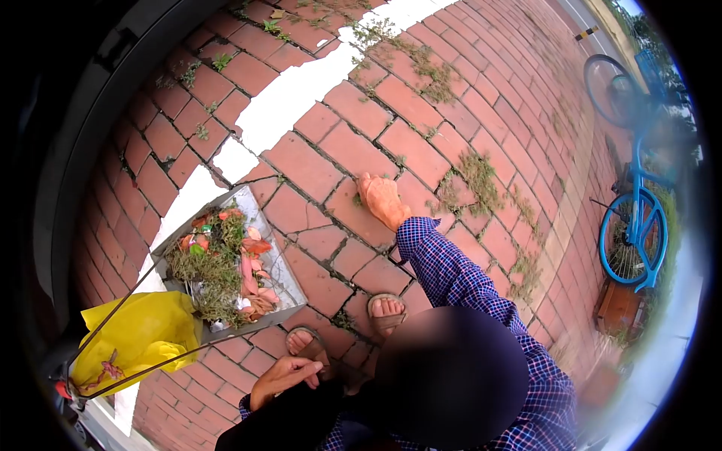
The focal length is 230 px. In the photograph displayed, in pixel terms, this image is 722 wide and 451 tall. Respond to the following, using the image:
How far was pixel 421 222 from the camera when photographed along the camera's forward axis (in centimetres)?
45.1

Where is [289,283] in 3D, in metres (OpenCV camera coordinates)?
(-0.170, 0.161, 0.556)

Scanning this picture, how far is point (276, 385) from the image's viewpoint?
350mm

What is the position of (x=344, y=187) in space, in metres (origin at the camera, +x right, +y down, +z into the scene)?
(-0.029, -0.083, 0.582)

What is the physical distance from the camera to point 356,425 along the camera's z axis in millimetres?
279

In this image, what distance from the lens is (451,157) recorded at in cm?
62.9

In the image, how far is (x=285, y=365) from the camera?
39.3 centimetres

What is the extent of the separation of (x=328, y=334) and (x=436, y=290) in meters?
0.349

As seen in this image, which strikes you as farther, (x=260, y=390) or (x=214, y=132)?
(x=214, y=132)

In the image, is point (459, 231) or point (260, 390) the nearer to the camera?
point (260, 390)

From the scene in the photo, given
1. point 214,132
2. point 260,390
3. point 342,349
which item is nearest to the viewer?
point 260,390

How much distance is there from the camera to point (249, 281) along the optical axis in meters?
0.528

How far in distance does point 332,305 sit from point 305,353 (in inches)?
6.14

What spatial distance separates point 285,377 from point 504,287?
0.753 m

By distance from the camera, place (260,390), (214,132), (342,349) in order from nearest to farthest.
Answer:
(260,390) → (214,132) → (342,349)

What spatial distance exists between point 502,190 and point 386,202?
454 mm

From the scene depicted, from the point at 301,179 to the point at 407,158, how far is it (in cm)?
29.1

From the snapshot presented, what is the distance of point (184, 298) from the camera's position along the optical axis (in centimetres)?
40.8

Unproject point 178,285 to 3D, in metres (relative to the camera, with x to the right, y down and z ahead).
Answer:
(-0.476, 0.176, 0.464)

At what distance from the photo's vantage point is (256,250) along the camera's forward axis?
0.538 m

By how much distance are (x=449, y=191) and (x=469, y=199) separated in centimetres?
7.0

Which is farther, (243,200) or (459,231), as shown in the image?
(459,231)

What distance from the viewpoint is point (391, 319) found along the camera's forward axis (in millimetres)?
566
